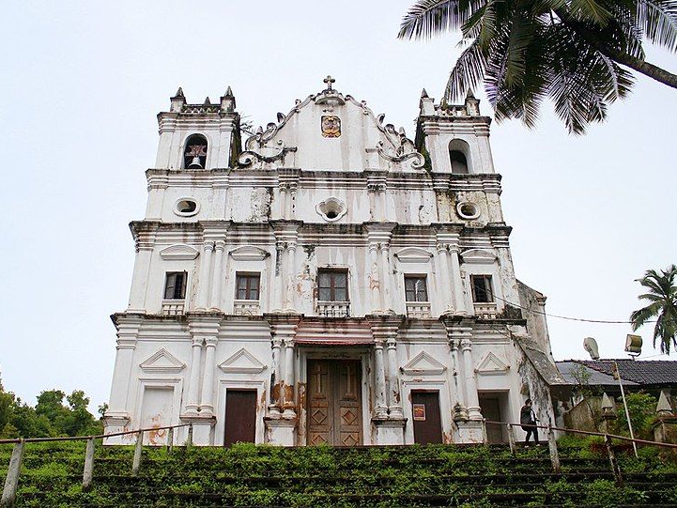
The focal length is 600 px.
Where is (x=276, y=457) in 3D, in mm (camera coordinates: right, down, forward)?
(-1395, 4579, 13422)

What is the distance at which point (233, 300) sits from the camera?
20.2 m

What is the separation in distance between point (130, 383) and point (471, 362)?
1093 cm

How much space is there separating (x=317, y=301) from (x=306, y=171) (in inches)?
205

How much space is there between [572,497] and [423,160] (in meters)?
15.7

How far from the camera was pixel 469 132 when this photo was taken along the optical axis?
24.3 meters

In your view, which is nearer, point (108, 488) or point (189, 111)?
point (108, 488)

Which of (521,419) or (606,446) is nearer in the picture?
(606,446)

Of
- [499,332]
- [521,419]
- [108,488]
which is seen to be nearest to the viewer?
[108,488]

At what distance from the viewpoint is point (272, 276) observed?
2057 cm

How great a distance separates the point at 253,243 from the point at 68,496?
41.2 ft

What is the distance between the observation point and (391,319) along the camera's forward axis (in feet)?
64.2

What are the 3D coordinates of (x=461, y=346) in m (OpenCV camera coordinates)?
(4.04, 3.05, 19.73)

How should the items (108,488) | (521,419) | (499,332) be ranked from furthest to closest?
(499,332)
(521,419)
(108,488)

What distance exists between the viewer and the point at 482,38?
13867 mm

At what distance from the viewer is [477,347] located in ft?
65.6

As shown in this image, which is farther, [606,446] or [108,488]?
[606,446]

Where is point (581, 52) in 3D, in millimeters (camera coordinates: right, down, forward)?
(5890, -4892, 14610)

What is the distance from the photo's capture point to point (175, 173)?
22.3m

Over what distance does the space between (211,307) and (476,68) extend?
1106 centimetres

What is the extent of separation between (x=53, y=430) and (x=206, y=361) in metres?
32.6

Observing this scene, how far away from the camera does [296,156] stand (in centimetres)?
2308

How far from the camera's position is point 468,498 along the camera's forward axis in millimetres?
9335
